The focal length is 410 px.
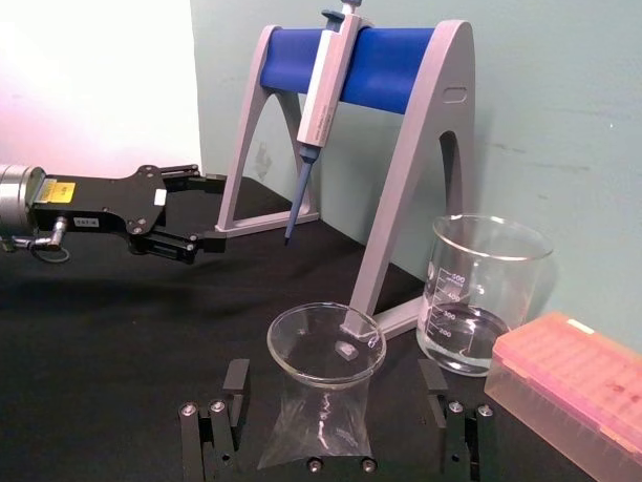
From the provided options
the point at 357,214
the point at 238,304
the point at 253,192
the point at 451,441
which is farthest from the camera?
the point at 253,192

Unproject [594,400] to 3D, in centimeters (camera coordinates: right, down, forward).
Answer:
(17.7, 10.4, 26.9)

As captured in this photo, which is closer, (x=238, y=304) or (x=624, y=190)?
(x=624, y=190)

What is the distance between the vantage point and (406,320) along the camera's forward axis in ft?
1.316

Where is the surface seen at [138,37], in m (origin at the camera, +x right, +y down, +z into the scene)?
(-0.406, -0.455, 0.907)

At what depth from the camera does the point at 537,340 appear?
320 millimetres

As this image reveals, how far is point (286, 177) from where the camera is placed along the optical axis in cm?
73.6

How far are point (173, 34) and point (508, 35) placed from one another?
2.694 ft

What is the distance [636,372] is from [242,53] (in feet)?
2.478

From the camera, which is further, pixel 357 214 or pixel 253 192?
pixel 253 192

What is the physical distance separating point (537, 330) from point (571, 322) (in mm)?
35

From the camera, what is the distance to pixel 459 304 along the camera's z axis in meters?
0.333

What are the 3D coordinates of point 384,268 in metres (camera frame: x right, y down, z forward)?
(0.053, 0.023, 0.350)

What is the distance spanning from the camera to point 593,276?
34.1 cm

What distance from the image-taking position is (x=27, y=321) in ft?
1.243

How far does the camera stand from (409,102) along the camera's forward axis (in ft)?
1.054

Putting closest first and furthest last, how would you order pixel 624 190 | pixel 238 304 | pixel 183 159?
pixel 624 190 < pixel 238 304 < pixel 183 159

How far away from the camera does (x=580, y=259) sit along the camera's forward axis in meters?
0.347

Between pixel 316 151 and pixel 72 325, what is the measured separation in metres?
0.282

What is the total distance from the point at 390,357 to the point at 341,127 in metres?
0.338

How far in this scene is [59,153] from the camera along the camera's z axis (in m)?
0.923

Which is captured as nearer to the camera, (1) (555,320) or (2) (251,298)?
(1) (555,320)

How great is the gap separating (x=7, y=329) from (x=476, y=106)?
19.07 inches
